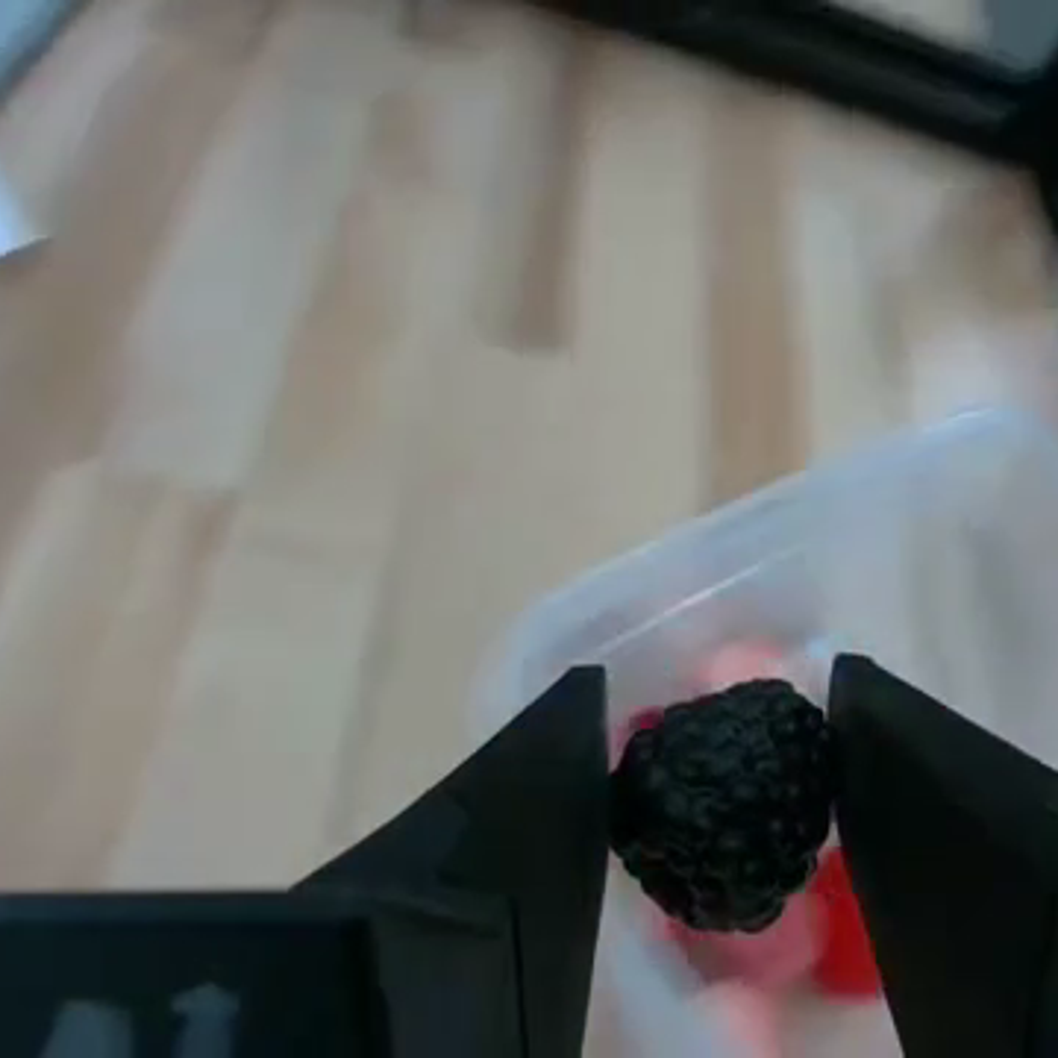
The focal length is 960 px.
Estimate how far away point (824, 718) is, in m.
0.104
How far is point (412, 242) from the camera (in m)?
0.338
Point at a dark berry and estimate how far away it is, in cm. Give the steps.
Position in the image: (724, 780)
Opposite edges: (725, 692), (725, 930)
Span in pixels = 930 - 692 = 238 px
Actual span ≈ 2.4 cm
Distance from the camera = focal length * actual span / span in pixels = 960 * 2.4 / 238 = 9.7 cm
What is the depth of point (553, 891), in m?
0.071
